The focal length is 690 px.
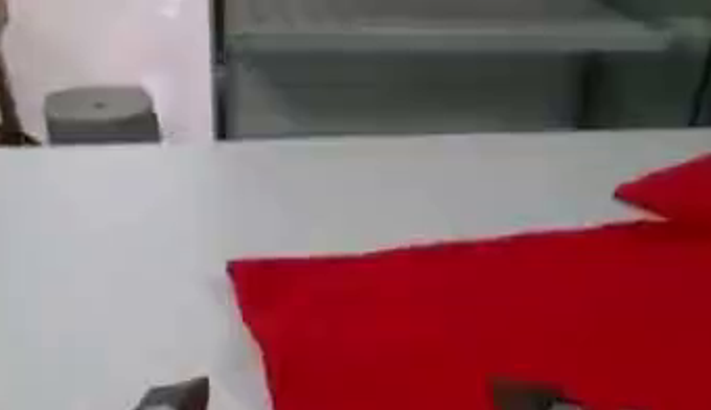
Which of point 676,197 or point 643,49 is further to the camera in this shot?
point 643,49

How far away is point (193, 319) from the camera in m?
0.39

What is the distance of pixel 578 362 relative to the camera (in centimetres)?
37.3

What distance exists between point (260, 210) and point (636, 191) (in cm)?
30.4

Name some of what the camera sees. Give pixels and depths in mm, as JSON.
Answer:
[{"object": "red cloth", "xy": [582, 331], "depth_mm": 398}]

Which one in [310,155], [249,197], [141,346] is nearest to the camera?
[141,346]

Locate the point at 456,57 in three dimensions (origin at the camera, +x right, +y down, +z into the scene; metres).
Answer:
(0.246, -0.362, 1.727)

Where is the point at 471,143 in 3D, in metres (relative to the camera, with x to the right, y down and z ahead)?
(0.107, -0.057, 0.653)

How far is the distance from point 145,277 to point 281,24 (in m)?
0.98

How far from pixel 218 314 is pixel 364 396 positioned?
0.344 ft

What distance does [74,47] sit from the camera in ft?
5.84

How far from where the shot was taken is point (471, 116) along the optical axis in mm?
1801

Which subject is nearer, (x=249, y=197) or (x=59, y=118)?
(x=249, y=197)

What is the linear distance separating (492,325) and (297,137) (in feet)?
4.52

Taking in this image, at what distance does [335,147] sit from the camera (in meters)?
0.63

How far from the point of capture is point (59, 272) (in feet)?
1.38

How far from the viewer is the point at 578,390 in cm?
35.2

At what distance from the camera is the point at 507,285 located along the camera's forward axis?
43.6cm
